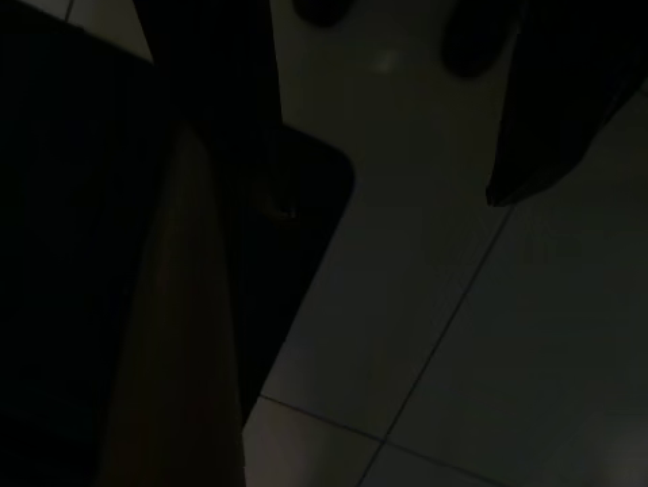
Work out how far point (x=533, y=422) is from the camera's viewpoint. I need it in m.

0.793 meters.

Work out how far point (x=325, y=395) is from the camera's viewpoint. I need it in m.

0.768 meters.

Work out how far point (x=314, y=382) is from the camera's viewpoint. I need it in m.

0.763 meters.

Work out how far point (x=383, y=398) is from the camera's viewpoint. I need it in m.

0.773 meters.

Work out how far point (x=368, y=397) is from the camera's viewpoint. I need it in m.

0.772 meters.

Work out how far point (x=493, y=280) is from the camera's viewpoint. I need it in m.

0.735 meters.

